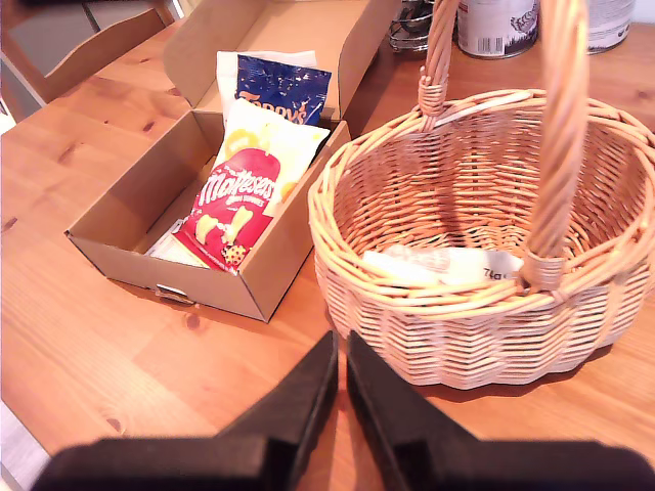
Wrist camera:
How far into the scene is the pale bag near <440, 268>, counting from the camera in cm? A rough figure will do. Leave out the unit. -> 28
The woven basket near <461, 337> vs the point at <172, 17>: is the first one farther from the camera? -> no
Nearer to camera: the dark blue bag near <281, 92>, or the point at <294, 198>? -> point at <294, 198>
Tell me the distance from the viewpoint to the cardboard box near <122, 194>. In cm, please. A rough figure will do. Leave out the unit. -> 46
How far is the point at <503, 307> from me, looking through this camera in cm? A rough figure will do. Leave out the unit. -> 23
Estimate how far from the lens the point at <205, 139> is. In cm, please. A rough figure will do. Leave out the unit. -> 55
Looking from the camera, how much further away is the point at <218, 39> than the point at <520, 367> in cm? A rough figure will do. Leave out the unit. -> 28
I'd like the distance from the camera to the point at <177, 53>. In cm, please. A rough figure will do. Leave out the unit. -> 51
